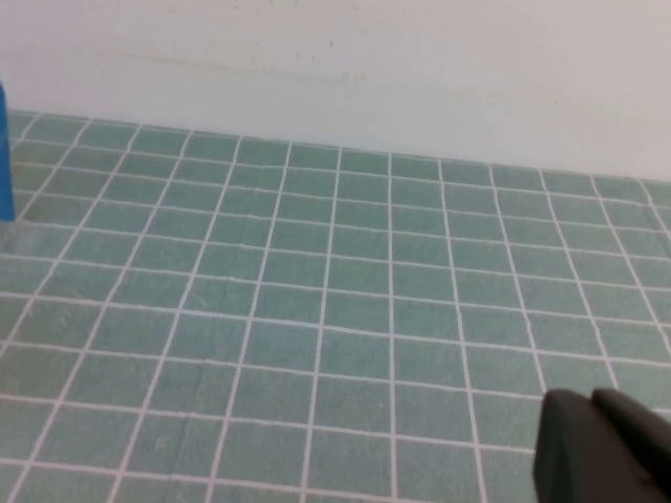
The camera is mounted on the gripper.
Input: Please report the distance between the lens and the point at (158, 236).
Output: Maybe 46.5 centimeters.
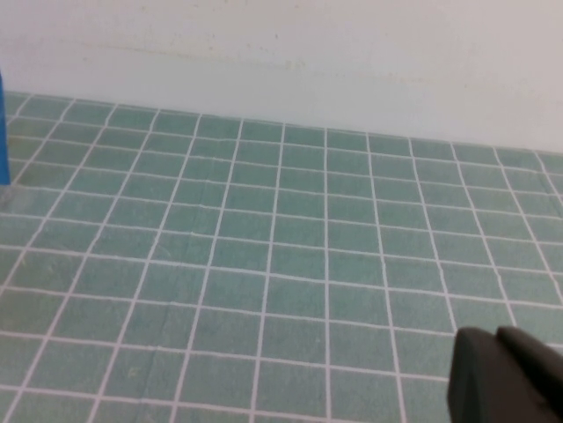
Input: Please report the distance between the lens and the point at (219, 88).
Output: Maybe 56.7 centimeters.
